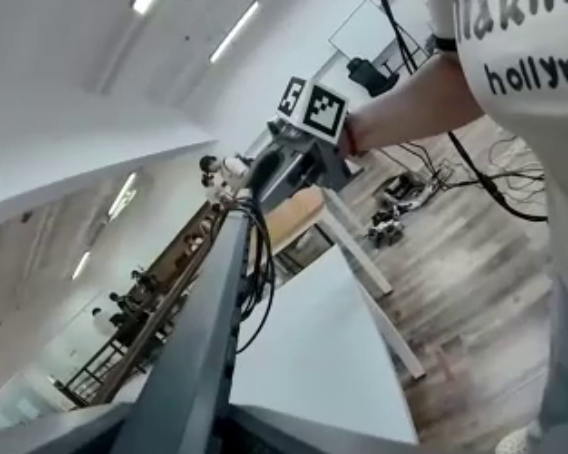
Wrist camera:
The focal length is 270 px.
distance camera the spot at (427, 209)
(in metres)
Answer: 2.3
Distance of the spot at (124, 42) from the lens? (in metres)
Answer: 2.7
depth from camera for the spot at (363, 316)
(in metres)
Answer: 0.7
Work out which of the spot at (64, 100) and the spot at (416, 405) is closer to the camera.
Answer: spot at (416, 405)
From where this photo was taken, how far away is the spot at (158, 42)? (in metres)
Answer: 3.4
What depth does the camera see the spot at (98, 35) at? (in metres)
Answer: 2.4
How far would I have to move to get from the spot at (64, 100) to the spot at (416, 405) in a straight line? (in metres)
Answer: 3.7
